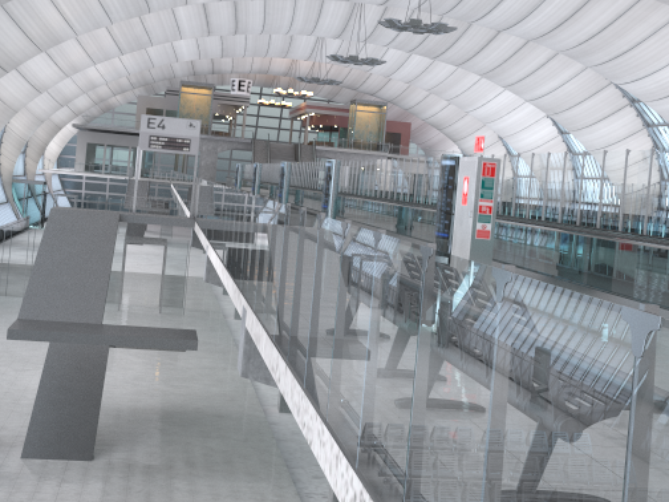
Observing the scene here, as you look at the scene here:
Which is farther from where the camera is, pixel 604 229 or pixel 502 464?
pixel 604 229

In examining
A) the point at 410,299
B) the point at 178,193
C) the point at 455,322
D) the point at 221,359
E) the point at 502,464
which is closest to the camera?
the point at 502,464

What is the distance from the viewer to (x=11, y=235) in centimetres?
5008

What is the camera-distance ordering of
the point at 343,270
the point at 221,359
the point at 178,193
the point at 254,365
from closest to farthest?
the point at 343,270 → the point at 254,365 → the point at 221,359 → the point at 178,193

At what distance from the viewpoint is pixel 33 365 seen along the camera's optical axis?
3604 centimetres

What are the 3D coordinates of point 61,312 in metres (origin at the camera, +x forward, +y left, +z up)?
(25.07, 5.65, -1.26)

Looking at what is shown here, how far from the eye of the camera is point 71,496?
22589 mm

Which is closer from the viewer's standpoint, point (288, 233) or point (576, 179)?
point (288, 233)

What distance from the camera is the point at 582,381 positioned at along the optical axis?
2.62 meters

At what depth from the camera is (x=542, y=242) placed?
1752 cm

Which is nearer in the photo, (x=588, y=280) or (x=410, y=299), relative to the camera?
(x=410, y=299)

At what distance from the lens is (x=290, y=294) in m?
8.29

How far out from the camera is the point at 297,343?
763 cm

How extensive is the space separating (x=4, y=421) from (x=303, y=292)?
2237 cm

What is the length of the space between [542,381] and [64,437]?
24.2 meters

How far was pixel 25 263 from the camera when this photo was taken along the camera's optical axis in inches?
1979

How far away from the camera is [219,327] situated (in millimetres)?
48340

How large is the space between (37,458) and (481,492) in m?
23.0

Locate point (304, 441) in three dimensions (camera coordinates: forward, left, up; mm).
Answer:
(29112, 704, -4617)

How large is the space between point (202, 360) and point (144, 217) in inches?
411

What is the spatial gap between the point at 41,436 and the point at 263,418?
264 inches

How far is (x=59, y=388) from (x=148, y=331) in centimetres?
454

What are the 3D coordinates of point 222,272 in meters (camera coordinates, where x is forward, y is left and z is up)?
(16.72, 1.56, -0.30)
